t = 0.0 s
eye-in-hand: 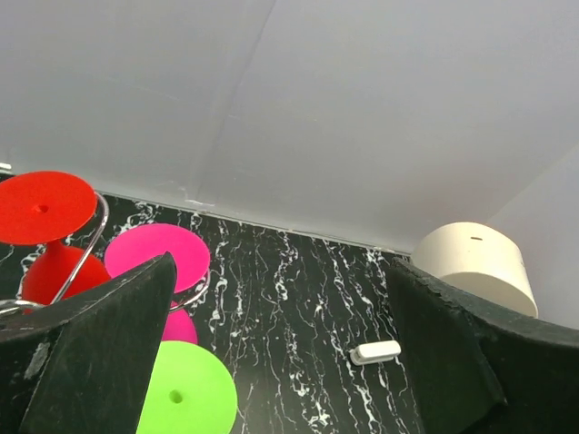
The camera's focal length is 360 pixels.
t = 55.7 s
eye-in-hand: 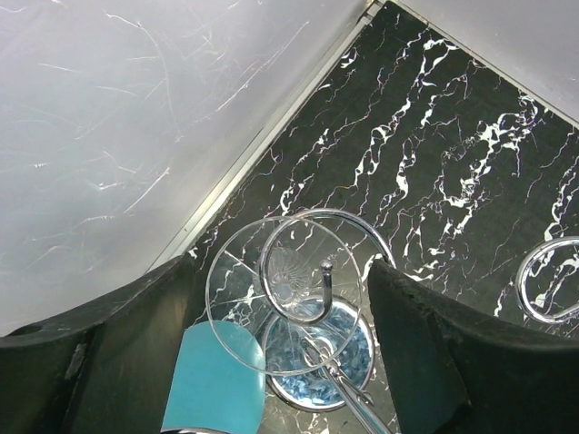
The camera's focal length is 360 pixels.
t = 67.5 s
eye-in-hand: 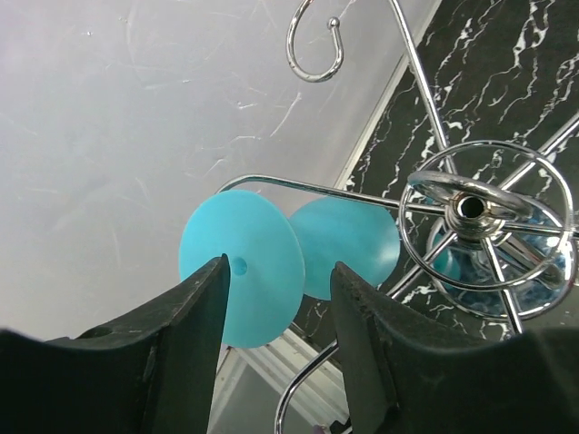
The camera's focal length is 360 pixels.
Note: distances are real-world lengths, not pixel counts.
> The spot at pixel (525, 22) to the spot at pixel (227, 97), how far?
I get 36.3 centimeters.
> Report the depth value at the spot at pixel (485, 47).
43.5 centimeters from the camera.
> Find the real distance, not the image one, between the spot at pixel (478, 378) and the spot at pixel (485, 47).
Looks like 50.4 centimeters.
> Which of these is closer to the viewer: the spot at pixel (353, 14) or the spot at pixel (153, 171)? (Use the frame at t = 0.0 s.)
The closer one is the spot at pixel (353, 14).
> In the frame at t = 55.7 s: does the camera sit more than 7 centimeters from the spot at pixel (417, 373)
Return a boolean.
True
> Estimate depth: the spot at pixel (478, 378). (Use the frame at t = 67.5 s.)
The camera is 4.1 centimeters from the spot at pixel (478, 378).
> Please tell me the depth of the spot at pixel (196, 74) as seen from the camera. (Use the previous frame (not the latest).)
It's roughly 27.2 centimeters from the lens.
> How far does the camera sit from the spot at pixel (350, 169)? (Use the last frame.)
The spot at pixel (350, 169) sits about 51.0 centimeters away.
